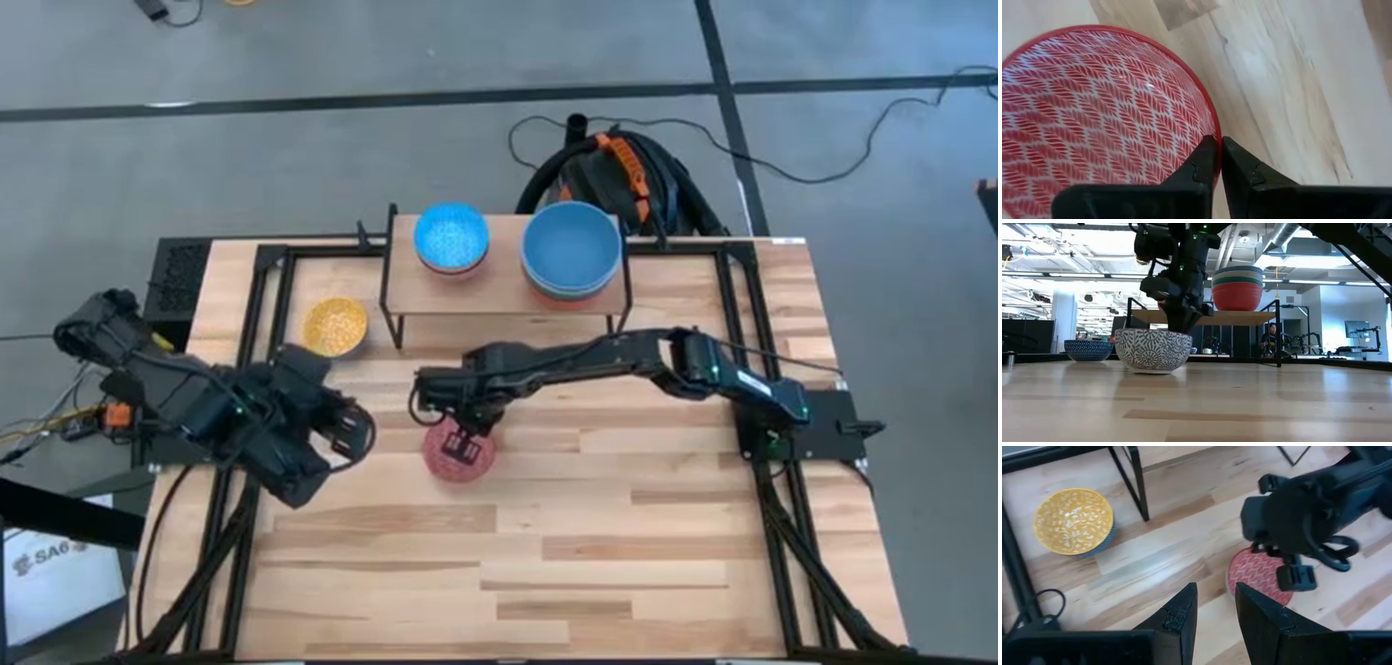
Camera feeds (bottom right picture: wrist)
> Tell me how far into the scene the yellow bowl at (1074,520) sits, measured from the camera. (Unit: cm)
36.7
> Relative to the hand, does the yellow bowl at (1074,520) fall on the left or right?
left
